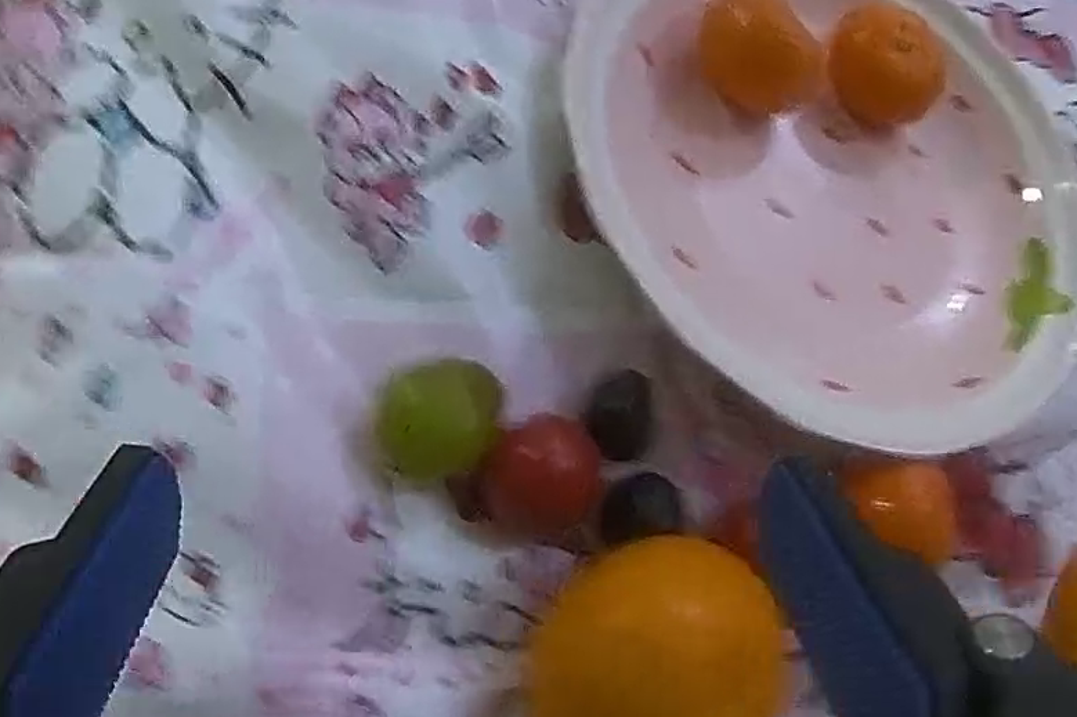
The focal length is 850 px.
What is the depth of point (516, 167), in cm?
23.9
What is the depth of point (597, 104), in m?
0.242
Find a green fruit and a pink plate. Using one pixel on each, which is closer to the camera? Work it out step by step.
Green fruit: pixel (433, 410), depth ~ 19.1 cm
Pink plate: pixel (841, 267), depth ~ 25.4 cm
Comparison: 19.1 < 25.4
Closer: green fruit
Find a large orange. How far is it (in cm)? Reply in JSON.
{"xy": [656, 679], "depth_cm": 15.4}
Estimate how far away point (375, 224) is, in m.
0.224
